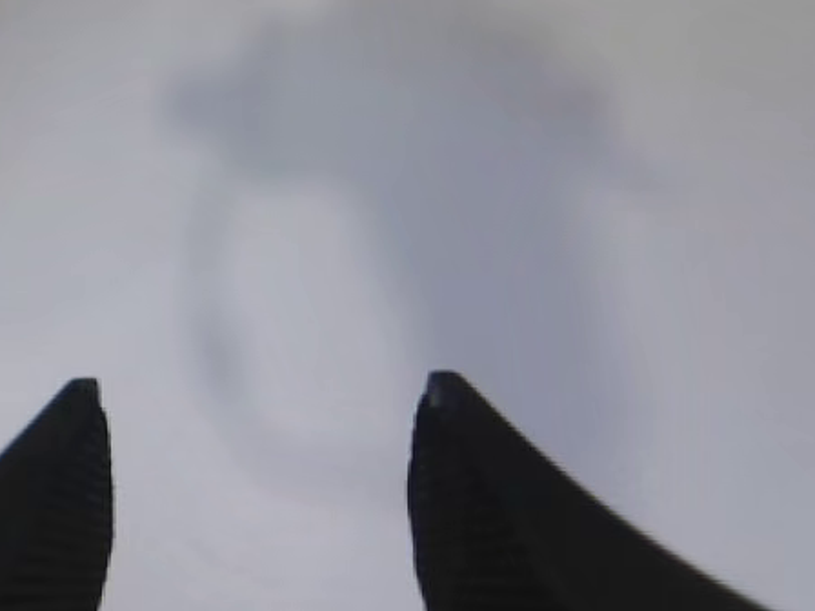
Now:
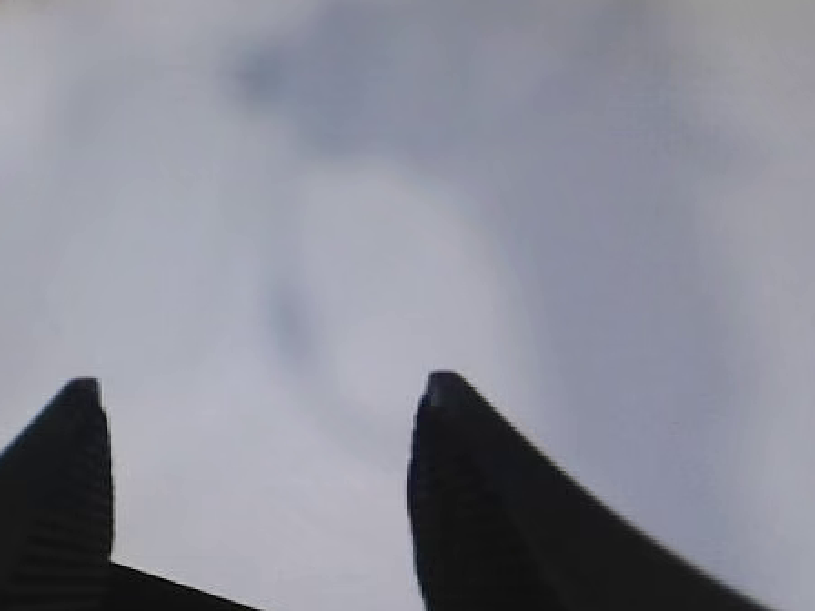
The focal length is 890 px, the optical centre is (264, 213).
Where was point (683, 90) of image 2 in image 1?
[572, 128]
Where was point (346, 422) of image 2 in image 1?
[249, 457]
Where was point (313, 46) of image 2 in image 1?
[218, 78]
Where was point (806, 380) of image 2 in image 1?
[689, 409]
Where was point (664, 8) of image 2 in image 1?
[555, 49]
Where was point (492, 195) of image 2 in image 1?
[392, 228]
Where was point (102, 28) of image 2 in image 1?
[3, 55]
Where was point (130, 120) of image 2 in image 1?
[31, 150]
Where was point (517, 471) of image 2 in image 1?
on the gripper
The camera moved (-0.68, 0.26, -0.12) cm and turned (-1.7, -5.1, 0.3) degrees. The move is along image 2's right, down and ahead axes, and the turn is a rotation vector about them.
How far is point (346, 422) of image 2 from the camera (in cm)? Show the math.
Same point in image 1: (249, 457)
Lens distortion: small
Without the rotation = (249, 457) rotated by (1.7, 5.1, -0.3) degrees = (329, 429)
Disparity in x = 329 - 346 = -17 px
Pixels from centre = 329 - 264 = 65 px
Depth = (focal length × move right - pixels from centre × move ahead) / disparity = (890 × (-0.68) - 65 × (-0.12)) / (-17) = (-605.2 - (-7.8)) / (-17) = -597.4 / (-17) = 35.1 cm
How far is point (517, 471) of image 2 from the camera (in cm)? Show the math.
Same point in image 1: it moves with the camera, so can't triangulate
Estimated depth ≈ 9.1 cm
